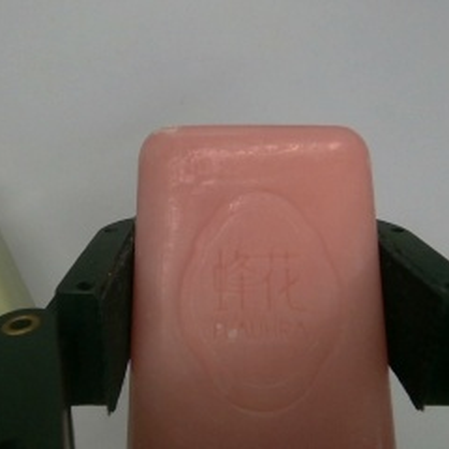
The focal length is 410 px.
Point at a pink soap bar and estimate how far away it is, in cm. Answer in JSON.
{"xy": [259, 356], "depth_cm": 7.6}
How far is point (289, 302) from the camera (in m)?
0.077
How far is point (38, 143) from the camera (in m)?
0.220
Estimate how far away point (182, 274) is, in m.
0.079
